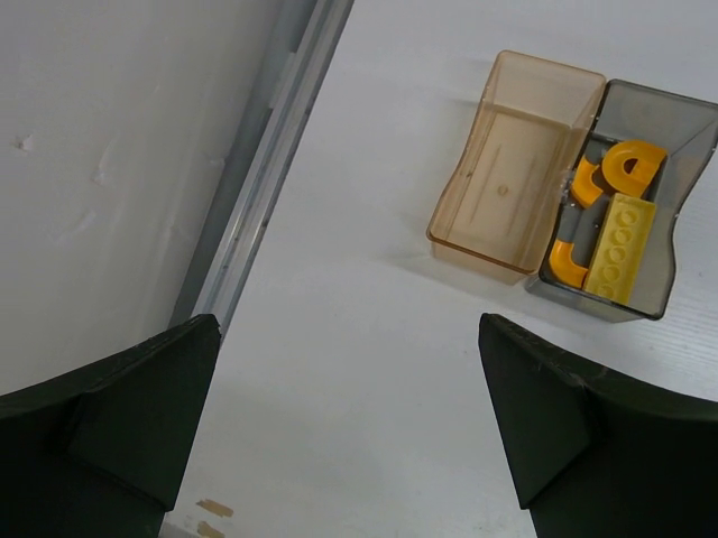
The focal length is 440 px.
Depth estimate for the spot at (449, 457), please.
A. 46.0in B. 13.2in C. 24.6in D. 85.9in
B
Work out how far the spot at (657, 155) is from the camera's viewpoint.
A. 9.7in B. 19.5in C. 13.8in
C
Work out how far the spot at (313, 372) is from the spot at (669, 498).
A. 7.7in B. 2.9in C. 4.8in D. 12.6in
D
